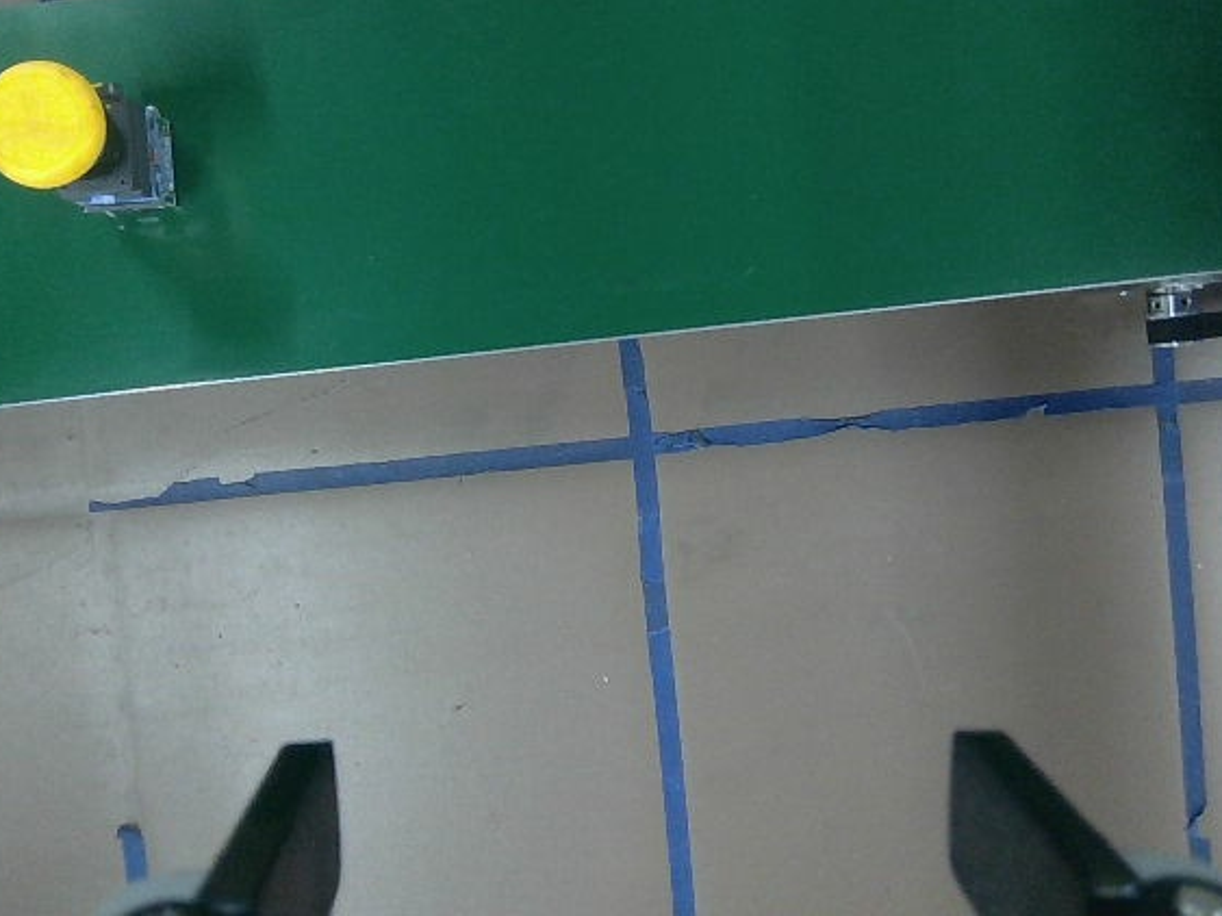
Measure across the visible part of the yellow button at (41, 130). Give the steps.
Actual span ≈ 3.9 cm
Edges: (41, 61), (41, 187)
Span in pixels = 187 - 61 = 126 px
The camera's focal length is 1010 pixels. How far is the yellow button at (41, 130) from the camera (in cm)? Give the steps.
Distance = focal length · actual span / span in pixels = 1010 · 3.9 / 126 = 31.3 cm
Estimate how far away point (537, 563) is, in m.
0.46
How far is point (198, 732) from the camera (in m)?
0.46
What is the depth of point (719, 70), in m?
0.38
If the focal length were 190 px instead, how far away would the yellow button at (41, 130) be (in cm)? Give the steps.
Distance = focal length · actual span / span in pixels = 190 · 3.9 / 126 = 5.9 cm
